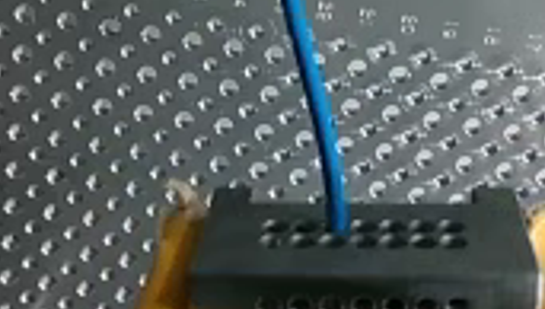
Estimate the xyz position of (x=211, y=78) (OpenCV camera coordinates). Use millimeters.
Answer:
(-29, -37, 464)

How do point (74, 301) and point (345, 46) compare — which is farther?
point (74, 301)

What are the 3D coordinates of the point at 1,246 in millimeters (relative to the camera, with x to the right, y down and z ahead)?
(-138, 47, 507)

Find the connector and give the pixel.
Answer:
(364, 256)

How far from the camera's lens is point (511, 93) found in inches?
17.74

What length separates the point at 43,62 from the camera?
47.0 centimetres

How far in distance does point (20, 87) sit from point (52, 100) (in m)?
0.016

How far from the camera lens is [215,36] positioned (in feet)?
1.500

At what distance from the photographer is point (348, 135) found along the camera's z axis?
0.467 metres

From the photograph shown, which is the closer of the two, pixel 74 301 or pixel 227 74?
pixel 227 74

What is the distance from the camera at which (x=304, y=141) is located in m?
0.472

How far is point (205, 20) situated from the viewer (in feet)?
1.493

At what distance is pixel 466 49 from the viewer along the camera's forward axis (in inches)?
17.55

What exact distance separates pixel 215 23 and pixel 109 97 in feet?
0.211

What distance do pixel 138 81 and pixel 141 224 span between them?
0.075 metres

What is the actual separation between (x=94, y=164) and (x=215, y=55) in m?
0.084

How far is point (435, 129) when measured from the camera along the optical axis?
0.461 metres
